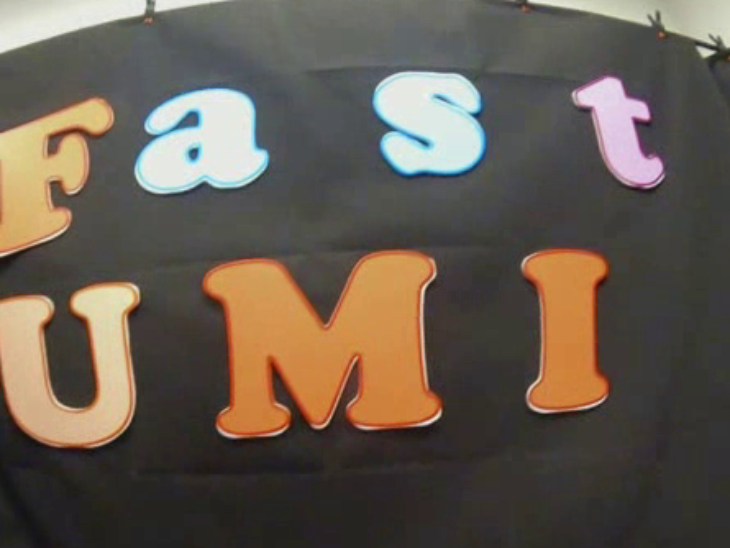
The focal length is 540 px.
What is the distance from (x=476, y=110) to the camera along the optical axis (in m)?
1.02

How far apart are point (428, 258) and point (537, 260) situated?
0.658 ft

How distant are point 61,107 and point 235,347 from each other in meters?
0.72

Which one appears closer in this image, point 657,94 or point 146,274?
point 146,274

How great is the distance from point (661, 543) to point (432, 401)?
0.61 meters

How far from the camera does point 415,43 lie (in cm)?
105.8

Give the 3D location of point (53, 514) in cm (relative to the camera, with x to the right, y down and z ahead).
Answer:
(-60.9, 50.7, 81.6)

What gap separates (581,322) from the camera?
0.92 m

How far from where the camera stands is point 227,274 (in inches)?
35.50

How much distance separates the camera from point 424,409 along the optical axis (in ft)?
2.84

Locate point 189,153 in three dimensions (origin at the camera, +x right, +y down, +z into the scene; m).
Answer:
(-0.317, -0.276, 0.964)

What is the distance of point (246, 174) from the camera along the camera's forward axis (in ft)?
3.14

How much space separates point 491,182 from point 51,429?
3.191 ft

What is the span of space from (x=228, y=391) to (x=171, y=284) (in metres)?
0.24

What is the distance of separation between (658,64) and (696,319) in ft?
2.46

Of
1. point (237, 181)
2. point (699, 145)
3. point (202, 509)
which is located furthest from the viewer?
point (699, 145)

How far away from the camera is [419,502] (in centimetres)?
83.3

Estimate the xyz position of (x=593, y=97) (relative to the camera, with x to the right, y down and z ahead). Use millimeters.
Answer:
(503, -478, 1067)

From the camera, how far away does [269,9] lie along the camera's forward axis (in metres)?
1.06

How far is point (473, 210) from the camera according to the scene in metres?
0.96

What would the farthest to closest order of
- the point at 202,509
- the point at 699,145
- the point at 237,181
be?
the point at 699,145 → the point at 237,181 → the point at 202,509

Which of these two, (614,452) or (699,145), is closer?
(614,452)
